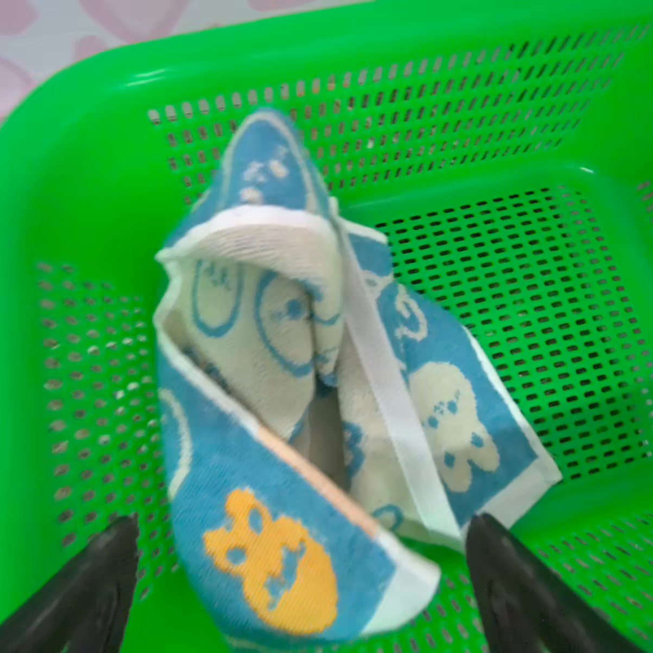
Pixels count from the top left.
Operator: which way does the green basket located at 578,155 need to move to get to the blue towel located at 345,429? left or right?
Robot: Left
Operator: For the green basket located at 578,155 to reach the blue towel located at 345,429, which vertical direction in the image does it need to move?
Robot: Down
